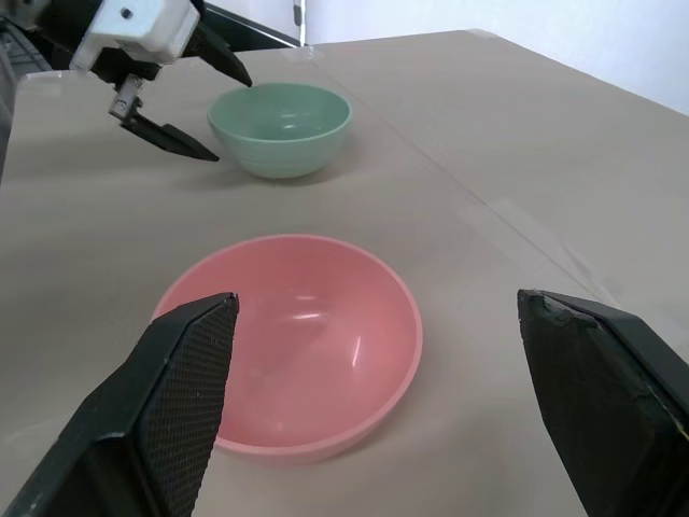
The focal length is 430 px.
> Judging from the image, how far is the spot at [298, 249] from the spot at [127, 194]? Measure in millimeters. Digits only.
208
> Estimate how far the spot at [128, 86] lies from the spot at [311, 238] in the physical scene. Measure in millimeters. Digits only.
184
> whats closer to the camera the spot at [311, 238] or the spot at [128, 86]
spot at [311, 238]
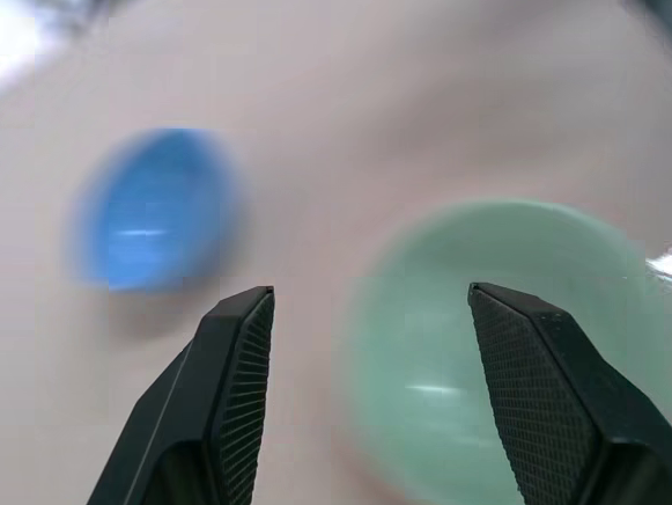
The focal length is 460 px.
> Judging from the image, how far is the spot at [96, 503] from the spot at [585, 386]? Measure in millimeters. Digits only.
66
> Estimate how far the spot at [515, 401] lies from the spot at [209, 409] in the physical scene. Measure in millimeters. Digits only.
52
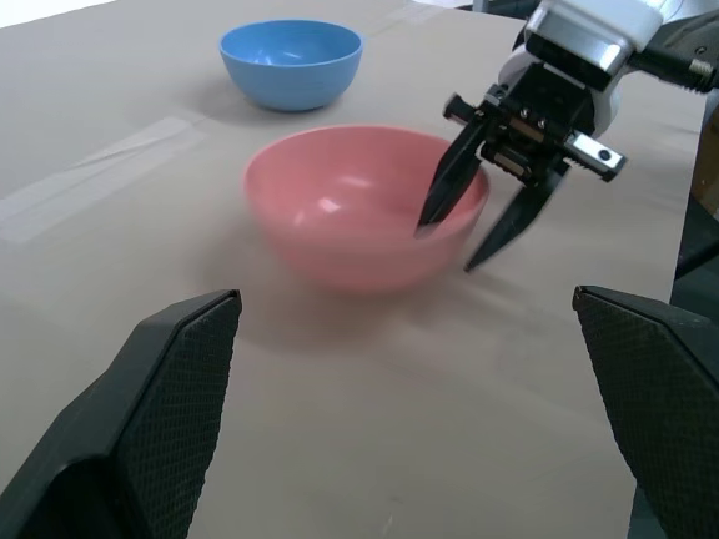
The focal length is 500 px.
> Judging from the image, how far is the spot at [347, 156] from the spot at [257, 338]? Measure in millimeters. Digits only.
135
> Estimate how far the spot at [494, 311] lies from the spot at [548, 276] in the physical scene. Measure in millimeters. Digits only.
48
